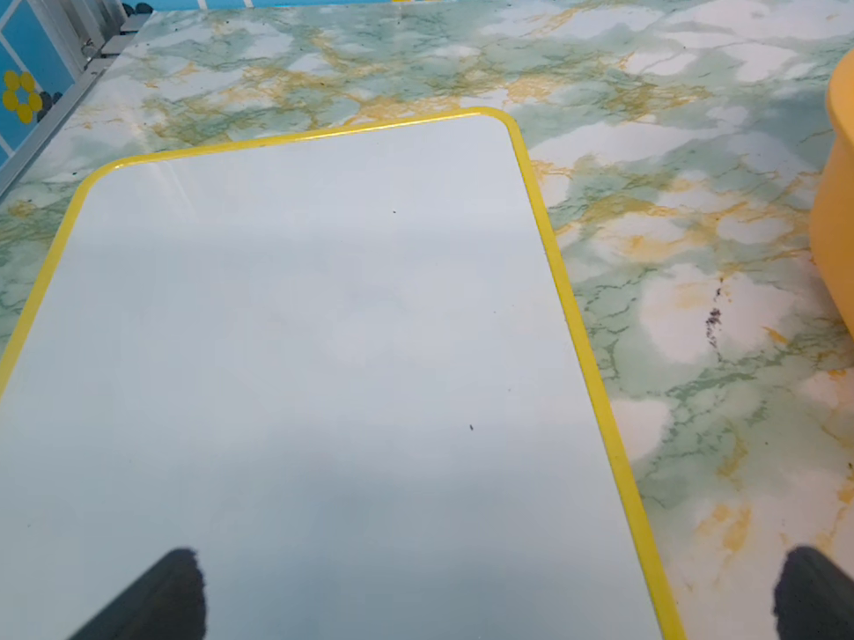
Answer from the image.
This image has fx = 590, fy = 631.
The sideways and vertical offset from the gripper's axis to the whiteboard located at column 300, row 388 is 6.0 centimeters to the left and 4.8 centimeters down.
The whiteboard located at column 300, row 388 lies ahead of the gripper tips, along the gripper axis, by 10.6 centimeters.
